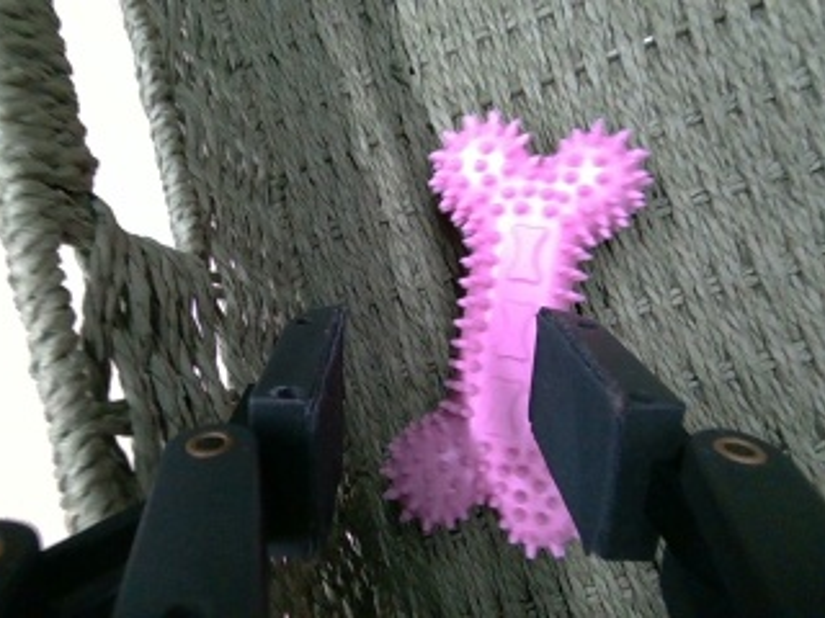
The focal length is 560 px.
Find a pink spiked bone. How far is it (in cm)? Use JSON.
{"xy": [537, 207], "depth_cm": 13.9}
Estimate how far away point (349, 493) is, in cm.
18.3
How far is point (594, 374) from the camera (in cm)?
7.7
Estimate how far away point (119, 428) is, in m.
0.070
